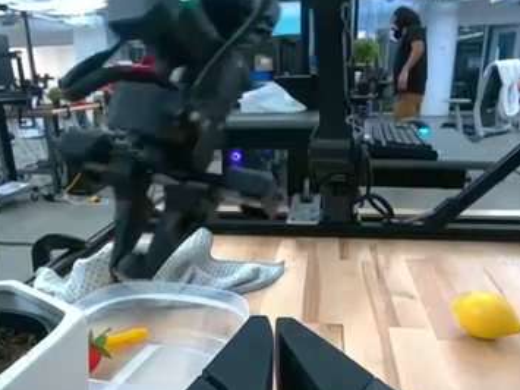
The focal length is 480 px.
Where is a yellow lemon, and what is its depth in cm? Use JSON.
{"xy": [484, 313], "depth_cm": 47.1}
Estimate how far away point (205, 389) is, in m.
0.070
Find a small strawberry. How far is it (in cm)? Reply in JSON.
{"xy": [100, 352], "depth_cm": 46.4}
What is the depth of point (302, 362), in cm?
8.1
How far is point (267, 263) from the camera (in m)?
0.690
